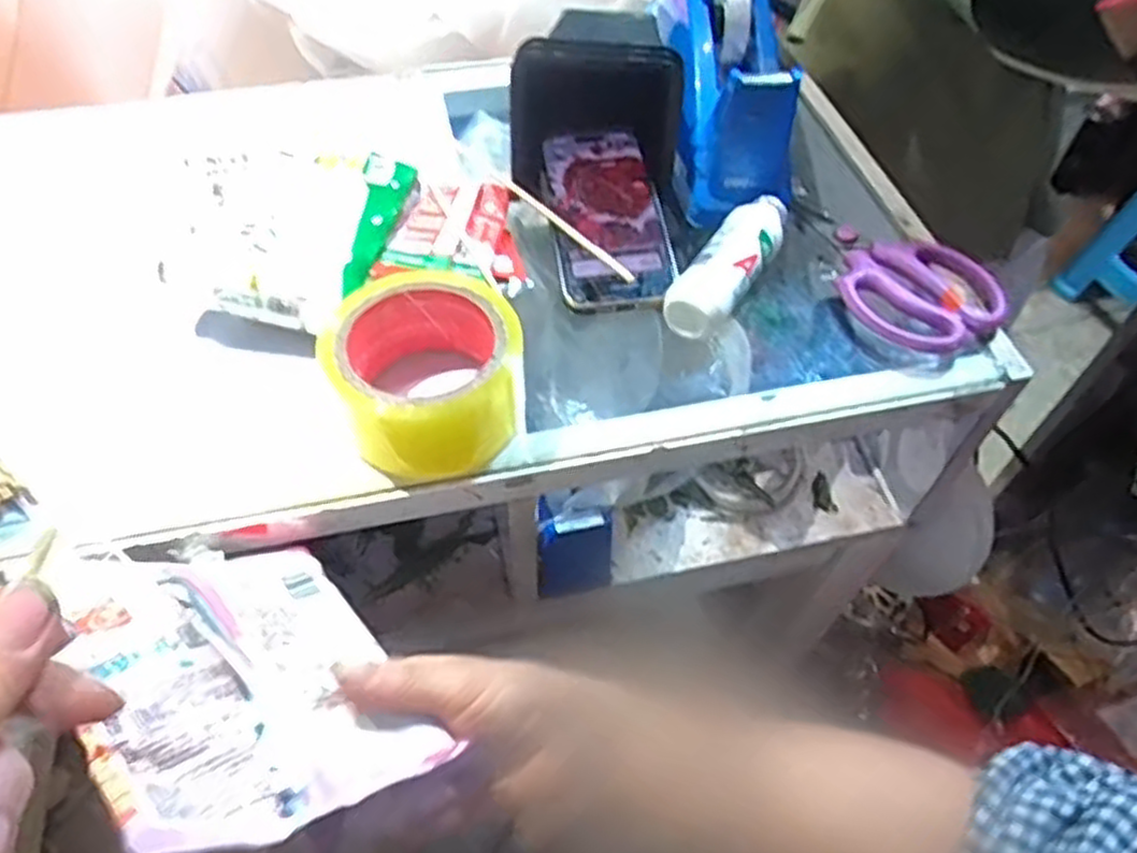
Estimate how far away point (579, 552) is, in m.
0.512
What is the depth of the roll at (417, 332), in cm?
42.0
